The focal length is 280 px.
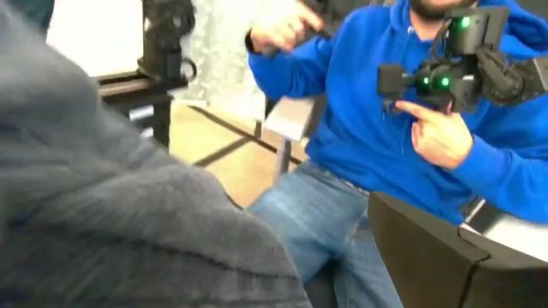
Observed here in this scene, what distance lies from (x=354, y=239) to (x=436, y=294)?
1.713ft

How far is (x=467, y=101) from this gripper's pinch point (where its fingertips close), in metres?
0.453

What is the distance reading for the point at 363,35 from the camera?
0.651 m

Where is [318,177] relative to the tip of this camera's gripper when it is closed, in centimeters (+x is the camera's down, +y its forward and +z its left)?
(3.1, 54.8, -9.1)

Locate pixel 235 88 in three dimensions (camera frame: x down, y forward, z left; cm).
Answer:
(-60.3, 246.0, 36.4)

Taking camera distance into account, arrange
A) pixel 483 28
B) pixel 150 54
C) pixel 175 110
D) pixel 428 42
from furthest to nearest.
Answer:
pixel 175 110 → pixel 428 42 → pixel 150 54 → pixel 483 28

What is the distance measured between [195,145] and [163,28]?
1.643m

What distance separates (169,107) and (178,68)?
2.97 inches

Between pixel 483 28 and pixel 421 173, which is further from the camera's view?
pixel 421 173

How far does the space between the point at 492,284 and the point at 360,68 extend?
668 mm

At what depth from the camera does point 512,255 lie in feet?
0.203

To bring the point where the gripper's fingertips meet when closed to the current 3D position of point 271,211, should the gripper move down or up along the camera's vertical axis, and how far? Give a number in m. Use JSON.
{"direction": "down", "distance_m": 0.097}

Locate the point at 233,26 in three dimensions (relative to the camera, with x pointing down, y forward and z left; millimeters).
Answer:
(-1035, 2205, 342)

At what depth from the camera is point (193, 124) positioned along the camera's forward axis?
2312 mm

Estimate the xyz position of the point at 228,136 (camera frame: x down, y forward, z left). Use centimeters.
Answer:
(-16.4, 227.6, 39.3)

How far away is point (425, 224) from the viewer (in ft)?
0.250

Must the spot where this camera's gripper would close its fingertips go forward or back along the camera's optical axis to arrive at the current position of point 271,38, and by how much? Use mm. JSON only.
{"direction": "forward", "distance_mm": 373}

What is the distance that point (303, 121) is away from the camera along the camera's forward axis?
69.8cm

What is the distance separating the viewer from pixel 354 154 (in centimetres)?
63.5

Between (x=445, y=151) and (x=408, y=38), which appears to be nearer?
(x=445, y=151)

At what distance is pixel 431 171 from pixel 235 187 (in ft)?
4.246

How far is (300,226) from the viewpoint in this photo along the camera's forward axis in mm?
564

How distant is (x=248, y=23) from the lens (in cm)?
213.6

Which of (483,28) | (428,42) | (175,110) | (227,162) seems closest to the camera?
(483,28)

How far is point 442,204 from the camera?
23.82 inches

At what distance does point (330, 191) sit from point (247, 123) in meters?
1.987

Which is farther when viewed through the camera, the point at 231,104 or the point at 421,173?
the point at 231,104
